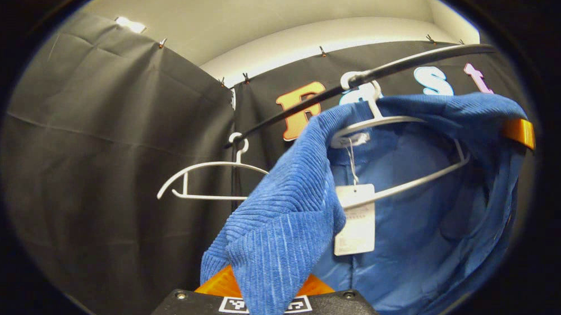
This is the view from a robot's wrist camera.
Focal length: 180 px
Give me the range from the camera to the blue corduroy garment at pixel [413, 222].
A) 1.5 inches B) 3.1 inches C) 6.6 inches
C
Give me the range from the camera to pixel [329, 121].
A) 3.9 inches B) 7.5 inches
B
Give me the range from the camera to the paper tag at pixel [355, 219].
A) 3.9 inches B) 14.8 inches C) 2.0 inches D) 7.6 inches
D
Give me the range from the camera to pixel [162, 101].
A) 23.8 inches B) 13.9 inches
A
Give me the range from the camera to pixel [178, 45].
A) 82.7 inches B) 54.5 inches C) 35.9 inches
B
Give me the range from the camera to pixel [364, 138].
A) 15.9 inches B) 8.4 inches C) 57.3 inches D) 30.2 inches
B
